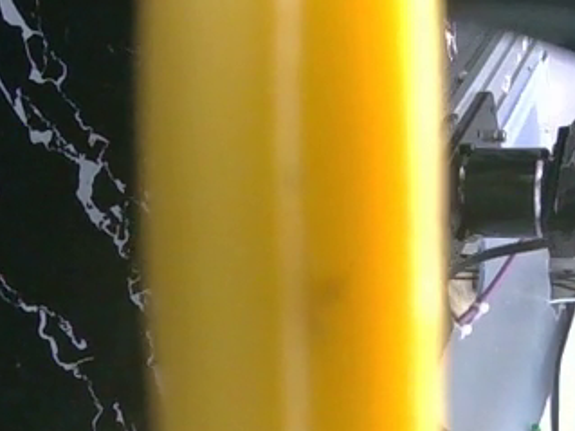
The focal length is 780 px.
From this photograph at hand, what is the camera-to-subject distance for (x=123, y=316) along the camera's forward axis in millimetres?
262

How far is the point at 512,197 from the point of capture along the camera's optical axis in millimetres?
503

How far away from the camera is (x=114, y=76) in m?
0.26

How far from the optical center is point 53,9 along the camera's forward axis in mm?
238

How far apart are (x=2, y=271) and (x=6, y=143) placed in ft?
0.12

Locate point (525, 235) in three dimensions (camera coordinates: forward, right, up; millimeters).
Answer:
(509, 160, -13)

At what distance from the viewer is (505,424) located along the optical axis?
0.69m

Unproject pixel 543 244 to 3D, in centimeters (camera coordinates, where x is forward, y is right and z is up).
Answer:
(50.1, 16.9, -1.9)

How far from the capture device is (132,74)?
0.27 m

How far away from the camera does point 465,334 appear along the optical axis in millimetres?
577

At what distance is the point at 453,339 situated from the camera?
547mm

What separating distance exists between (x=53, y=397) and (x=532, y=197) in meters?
0.35

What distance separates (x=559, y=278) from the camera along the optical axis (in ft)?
2.70

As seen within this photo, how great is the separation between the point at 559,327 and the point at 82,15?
76.0 cm

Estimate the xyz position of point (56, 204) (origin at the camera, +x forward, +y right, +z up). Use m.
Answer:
(0.238, -0.067, 0.003)
